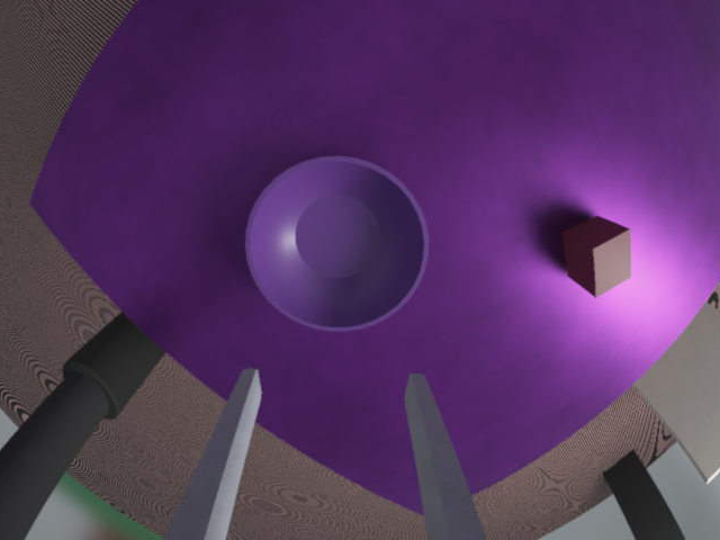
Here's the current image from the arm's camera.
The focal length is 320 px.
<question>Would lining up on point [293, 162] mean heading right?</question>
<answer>no</answer>
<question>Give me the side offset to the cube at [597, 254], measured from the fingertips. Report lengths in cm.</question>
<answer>right by 18.1 cm</answer>
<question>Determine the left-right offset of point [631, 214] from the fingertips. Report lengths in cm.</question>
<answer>right by 26.0 cm</answer>
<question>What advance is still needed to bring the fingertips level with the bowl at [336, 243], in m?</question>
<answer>0.147 m</answer>
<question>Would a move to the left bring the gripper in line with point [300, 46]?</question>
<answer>yes</answer>
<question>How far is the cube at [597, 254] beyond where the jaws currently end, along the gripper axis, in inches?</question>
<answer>4.1 in</answer>
